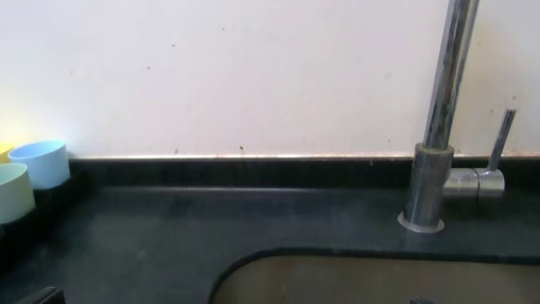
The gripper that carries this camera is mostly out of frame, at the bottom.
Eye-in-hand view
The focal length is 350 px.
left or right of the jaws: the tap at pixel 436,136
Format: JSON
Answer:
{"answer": "right"}
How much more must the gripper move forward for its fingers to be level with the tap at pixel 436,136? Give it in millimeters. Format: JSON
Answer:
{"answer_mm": 263}
